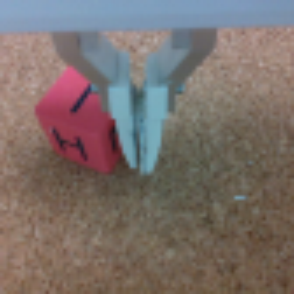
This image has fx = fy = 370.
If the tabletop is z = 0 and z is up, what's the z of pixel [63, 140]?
Approx. 2.0 cm
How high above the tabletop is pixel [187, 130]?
Approx. 0.0 cm
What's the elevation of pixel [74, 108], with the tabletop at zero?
Approx. 3.7 cm
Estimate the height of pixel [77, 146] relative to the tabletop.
Approx. 2.3 cm
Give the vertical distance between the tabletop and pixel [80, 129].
Approx. 3.6 cm
